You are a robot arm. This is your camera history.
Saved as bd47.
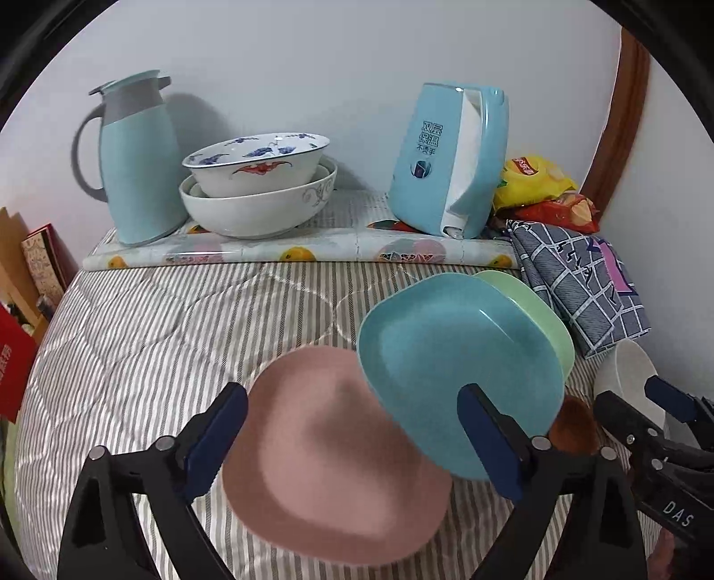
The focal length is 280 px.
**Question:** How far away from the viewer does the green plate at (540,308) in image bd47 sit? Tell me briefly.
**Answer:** It's about 248 mm away.

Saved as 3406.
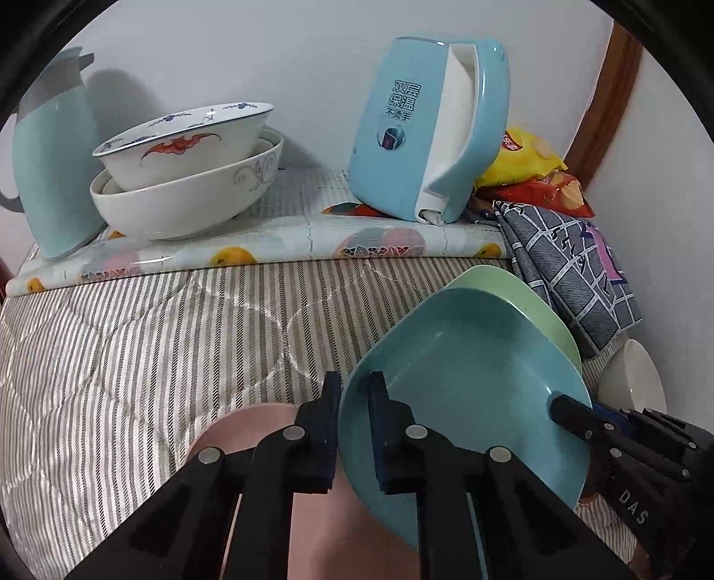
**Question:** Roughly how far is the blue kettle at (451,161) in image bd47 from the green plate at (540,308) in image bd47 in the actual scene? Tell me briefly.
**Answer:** It's about 189 mm.

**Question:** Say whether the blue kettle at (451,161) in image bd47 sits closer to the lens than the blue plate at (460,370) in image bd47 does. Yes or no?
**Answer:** no

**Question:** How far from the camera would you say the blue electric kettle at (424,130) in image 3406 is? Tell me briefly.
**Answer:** I'd estimate 196 mm.

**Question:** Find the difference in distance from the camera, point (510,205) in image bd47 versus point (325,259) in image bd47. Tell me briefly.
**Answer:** About 60 mm.

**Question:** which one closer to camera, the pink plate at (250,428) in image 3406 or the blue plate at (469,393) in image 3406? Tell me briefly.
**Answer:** Should be the pink plate.

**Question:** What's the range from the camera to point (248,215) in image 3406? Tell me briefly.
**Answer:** It's 249 mm away.

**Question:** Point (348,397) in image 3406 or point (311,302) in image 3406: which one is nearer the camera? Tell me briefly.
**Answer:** Looks like point (348,397) in image 3406.

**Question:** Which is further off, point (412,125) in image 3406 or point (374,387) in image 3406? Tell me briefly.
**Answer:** Probably point (412,125) in image 3406.

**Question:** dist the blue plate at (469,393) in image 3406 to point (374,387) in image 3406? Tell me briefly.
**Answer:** I'd say 72 mm.

